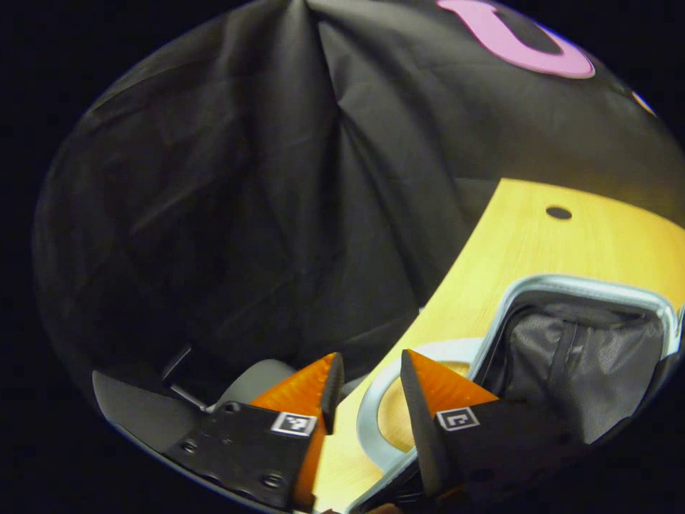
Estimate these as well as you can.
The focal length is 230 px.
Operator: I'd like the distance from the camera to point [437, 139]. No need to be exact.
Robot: 47 centimetres
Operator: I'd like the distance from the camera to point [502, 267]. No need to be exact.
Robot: 25 centimetres
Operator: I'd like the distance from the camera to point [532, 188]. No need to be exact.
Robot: 36 centimetres
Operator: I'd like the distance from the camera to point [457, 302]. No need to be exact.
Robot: 24 centimetres
